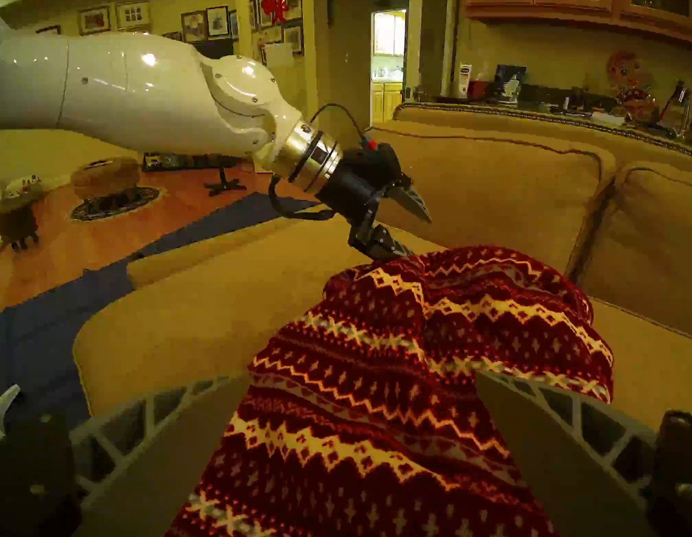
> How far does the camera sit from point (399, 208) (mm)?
825 millimeters.
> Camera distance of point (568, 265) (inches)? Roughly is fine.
24 inches.
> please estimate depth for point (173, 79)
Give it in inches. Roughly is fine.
11 inches.
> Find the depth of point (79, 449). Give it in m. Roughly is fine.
0.06 meters.
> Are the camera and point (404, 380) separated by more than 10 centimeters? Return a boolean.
True
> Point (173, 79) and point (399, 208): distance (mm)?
614 millimeters.
